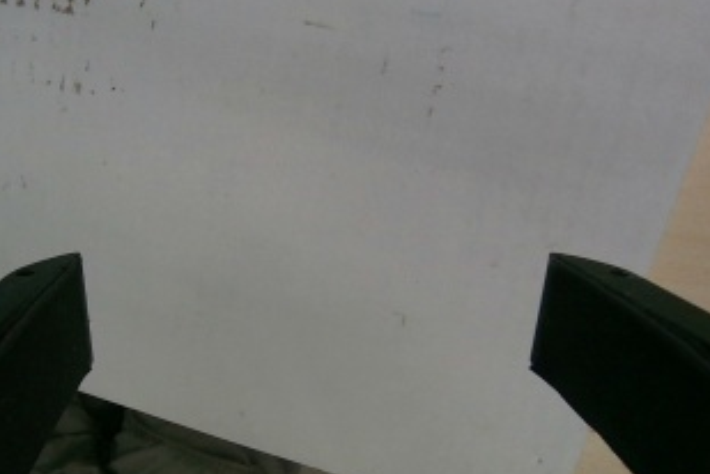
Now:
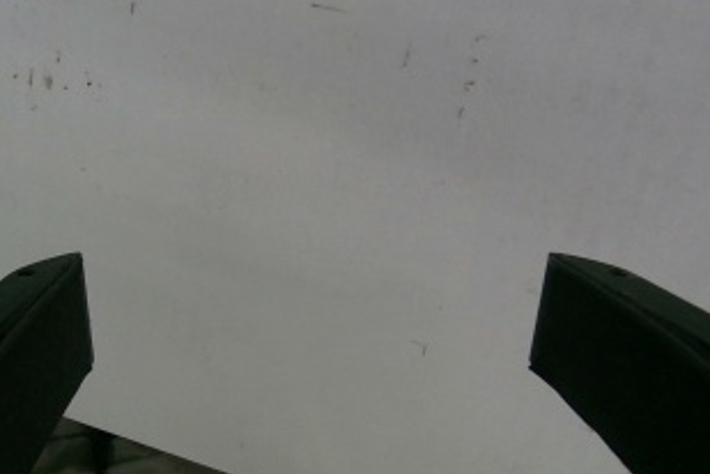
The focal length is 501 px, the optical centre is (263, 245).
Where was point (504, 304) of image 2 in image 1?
[472, 277]
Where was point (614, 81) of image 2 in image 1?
[556, 85]
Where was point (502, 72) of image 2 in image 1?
[464, 77]
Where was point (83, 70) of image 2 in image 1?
[109, 77]
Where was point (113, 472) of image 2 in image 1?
[116, 466]
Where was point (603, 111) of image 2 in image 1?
[548, 110]
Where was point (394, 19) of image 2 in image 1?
[373, 34]
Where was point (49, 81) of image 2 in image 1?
[78, 87]
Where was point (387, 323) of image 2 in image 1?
[370, 296]
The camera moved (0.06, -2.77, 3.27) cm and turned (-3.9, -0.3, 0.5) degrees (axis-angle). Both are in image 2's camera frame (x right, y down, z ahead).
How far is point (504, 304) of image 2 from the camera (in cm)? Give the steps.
In image 1: (472, 277)
Lens distortion: small
Without the rotation = (472, 277) rotated by (3.9, 0.3, -0.5) degrees = (475, 241)
Parallax in y = 241 − 304 = -63 px
Pixels from centre = 241 − 245 = -4 px
Depth = (focal length × move down − pixels from centre × move ahead) / parallax = (501 × (-2.77) − (-4) × 3.27) / (-63) = (-1387.77 − (-13.08)) / (-63) = -1374.69 / (-63) = 21.8 cm
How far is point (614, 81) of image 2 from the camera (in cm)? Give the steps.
In image 1: (556, 85)
Lens distortion: small
Without the rotation = (556, 85) rotated by (3.9, 0.3, -0.5) degrees = (565, 43)
Parallax in x = 565 − 614 = -49 px
Pixels from centre = 565 − 263 = 302 px
Depth = (focal length × move right − pixels from centre × move ahead) / parallax = (501 × 0.06 − 302 × 3.27) / (-49) = (30.06 − 987.54) / (-49) = -957.48 / (-49) = 19.5 cm
